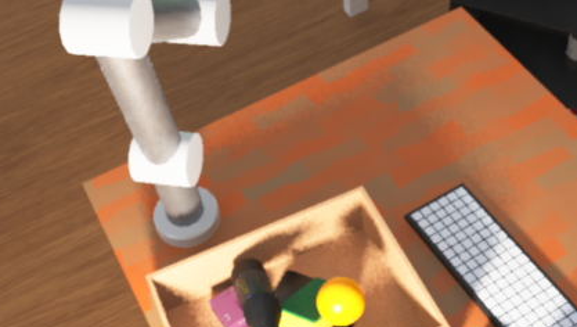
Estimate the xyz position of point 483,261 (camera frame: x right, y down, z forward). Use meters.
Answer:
(0.335, 0.168, 1.555)

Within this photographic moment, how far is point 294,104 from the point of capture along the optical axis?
6.052 ft

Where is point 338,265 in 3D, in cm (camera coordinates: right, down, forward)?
(8.8, 18.1, 159.6)

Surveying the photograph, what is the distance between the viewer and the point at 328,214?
5.115 feet

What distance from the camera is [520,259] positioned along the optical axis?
154.9 centimetres

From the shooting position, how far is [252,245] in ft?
5.038

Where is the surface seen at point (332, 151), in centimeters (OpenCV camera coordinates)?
(8.6, -2.3, 175.8)

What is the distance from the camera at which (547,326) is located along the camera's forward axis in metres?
1.473

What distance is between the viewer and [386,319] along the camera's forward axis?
4.992ft

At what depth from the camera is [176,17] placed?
1.360m

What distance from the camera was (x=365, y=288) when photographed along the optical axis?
1561mm

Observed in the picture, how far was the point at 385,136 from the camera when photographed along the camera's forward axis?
176.8 centimetres
